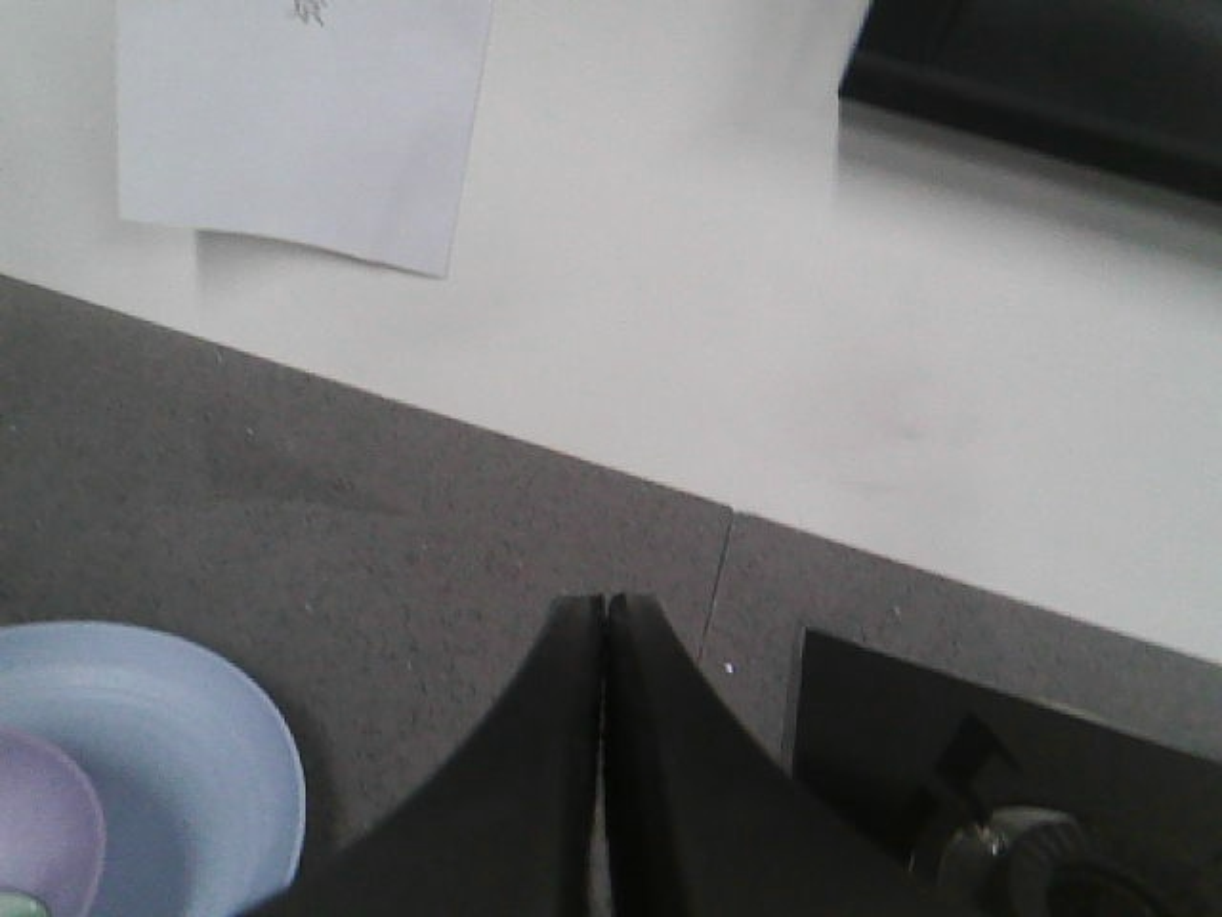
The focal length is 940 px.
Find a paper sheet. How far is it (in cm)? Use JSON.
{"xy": [308, 123], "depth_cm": 59.6}
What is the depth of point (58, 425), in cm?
60.6
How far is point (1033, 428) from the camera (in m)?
0.59
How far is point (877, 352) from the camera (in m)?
0.60
